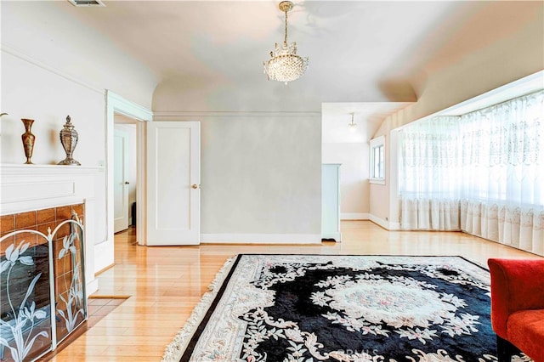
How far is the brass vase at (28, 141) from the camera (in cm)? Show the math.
Opposite edges: (28, 118), (28, 164)
Actual span ≈ 36.4 cm
Apparent span = 164 - 118 = 46 px
Focal length ≈ 280 px
Depth = focal length × actual span / apparent span = 280 × 36.4 / 46 = 221.6 cm
